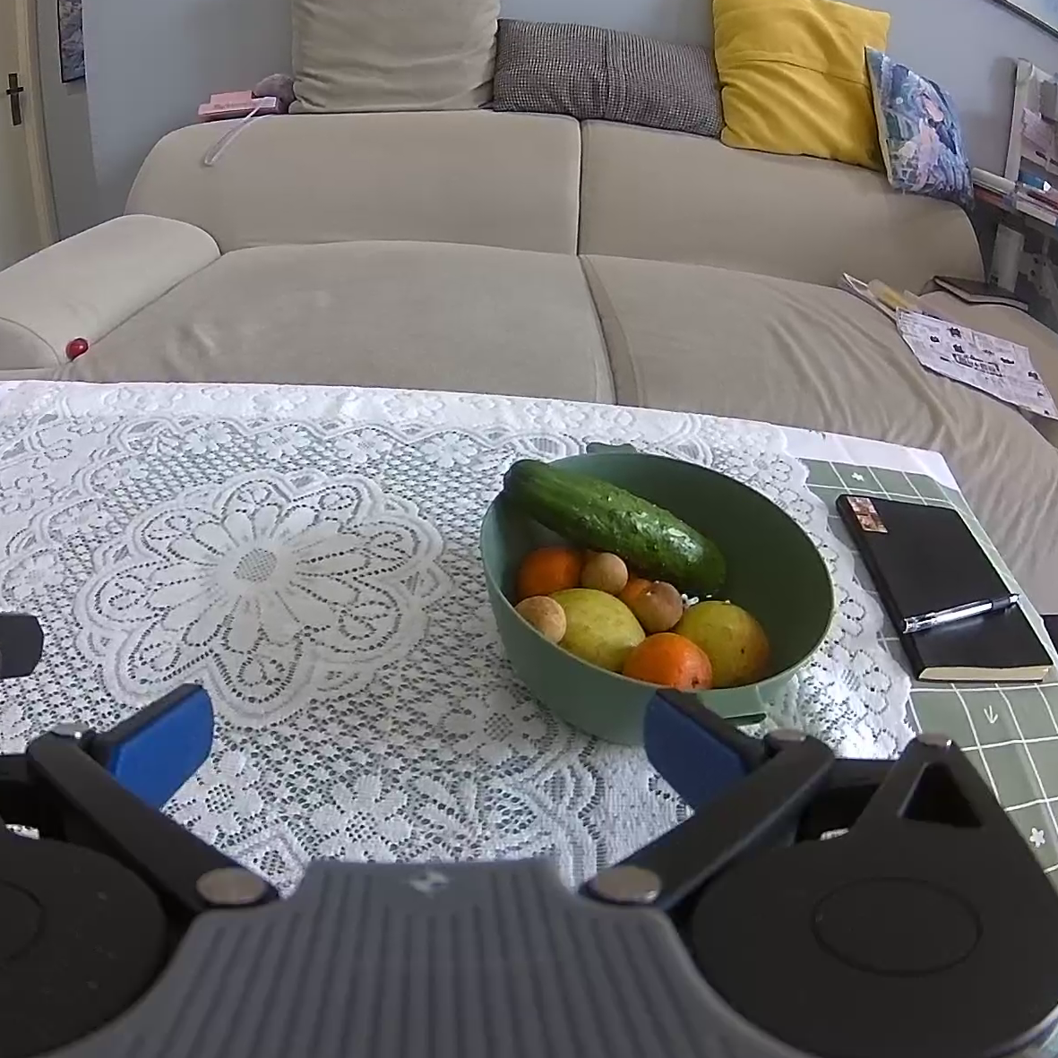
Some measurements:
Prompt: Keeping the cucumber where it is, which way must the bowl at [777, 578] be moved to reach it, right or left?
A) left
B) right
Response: A

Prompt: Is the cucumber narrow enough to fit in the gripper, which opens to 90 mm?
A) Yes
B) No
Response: A

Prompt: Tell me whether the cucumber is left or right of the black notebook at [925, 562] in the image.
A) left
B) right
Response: A

